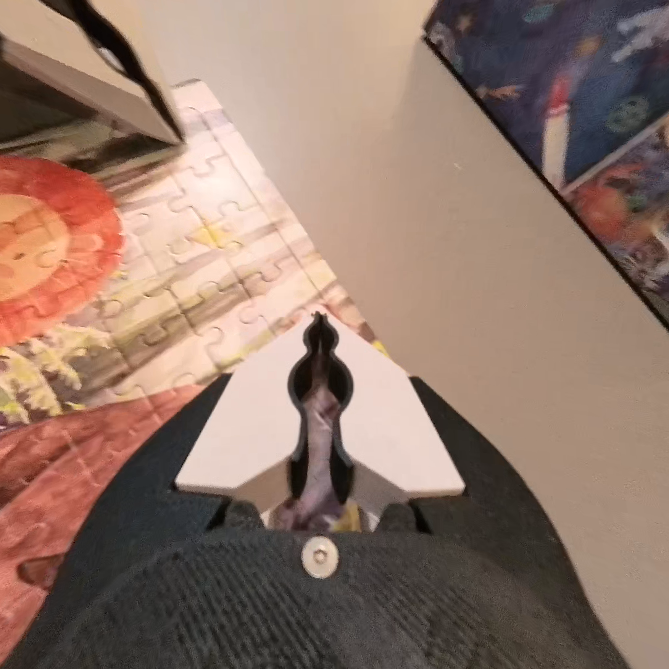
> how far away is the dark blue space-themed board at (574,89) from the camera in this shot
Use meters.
Maybe 0.190m.
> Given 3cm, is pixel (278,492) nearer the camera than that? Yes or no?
No
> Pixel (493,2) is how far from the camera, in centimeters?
Estimated at 19.5cm.
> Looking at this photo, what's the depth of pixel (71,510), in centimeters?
11.4cm, roughly.
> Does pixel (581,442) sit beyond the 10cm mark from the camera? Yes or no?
Yes
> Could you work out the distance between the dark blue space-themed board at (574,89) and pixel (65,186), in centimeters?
I'd say 28.0cm.
